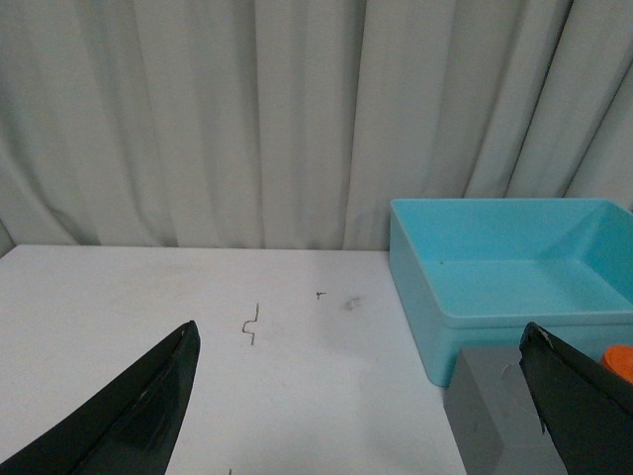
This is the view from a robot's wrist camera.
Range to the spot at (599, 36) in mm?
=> 433 mm, roughly.
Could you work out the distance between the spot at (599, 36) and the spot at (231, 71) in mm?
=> 416 mm or so.
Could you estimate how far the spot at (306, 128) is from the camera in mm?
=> The camera is 501 mm from the spot at (306, 128).
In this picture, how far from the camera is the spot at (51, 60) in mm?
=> It's roughly 447 mm from the lens.
